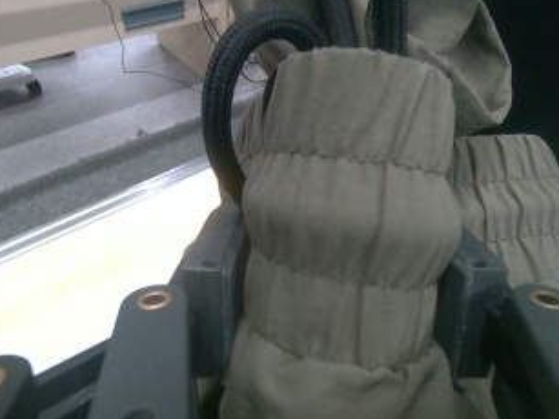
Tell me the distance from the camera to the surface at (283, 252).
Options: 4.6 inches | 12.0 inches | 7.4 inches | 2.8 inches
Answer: 2.8 inches
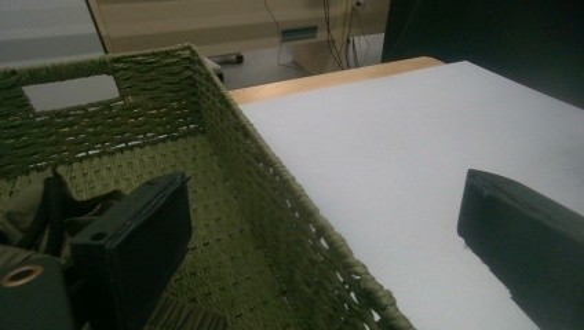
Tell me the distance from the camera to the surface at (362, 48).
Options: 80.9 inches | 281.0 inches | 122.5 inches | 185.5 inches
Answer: 80.9 inches
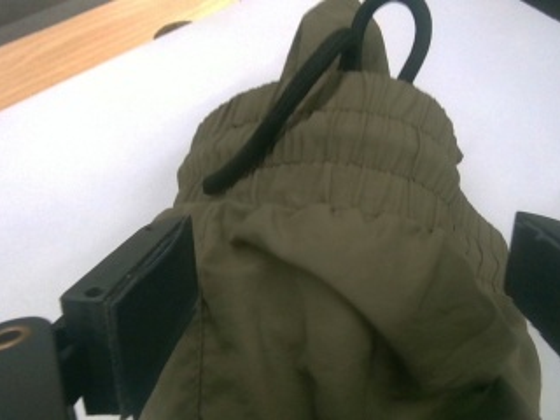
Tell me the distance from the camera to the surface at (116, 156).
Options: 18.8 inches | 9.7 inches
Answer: 9.7 inches
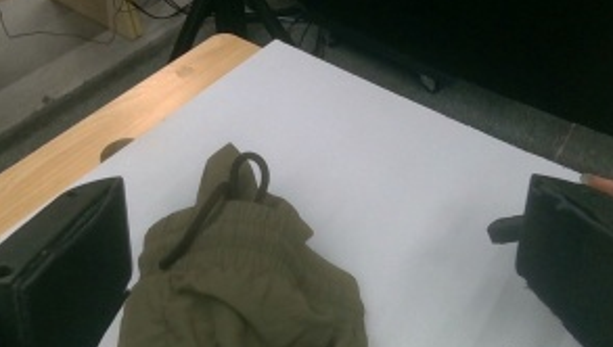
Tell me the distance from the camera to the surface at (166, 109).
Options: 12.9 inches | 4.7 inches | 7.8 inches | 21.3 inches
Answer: 21.3 inches
